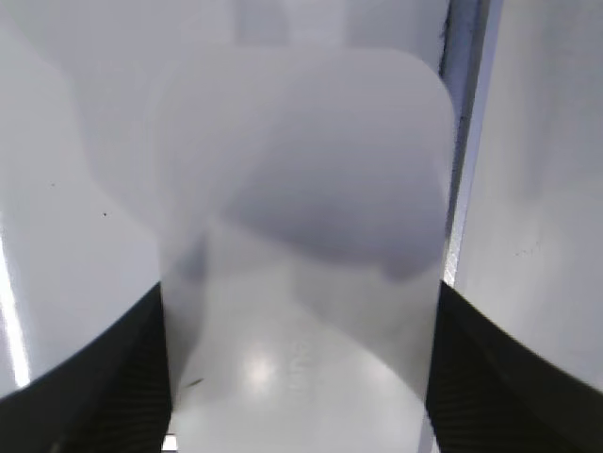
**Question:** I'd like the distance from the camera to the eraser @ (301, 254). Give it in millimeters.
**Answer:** 96 mm

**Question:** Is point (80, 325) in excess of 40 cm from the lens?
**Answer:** No

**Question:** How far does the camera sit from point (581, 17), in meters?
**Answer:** 0.190 m

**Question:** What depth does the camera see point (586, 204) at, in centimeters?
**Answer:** 21.8 cm

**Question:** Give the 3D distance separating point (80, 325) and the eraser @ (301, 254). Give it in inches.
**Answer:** 6.9 in

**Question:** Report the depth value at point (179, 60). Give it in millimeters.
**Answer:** 186 mm

